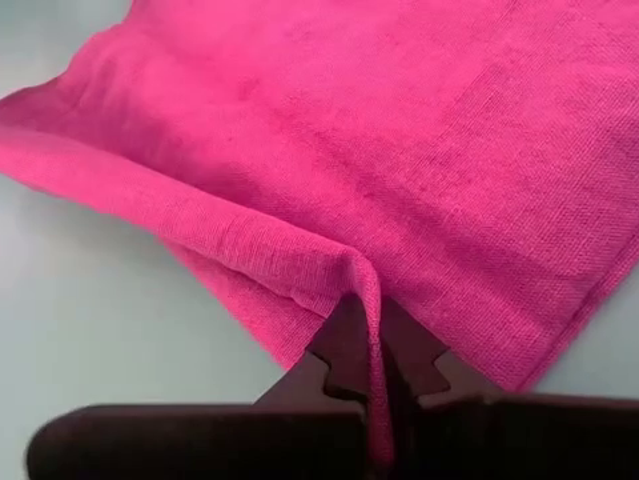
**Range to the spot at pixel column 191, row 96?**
17.6 centimetres or so.

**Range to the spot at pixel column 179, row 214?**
13.1 centimetres or so.

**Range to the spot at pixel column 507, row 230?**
10.4 centimetres or so.

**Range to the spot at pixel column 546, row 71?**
11.6 centimetres or so.

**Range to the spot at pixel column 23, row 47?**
29.1 centimetres or so.

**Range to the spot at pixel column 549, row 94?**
11.3 centimetres or so.

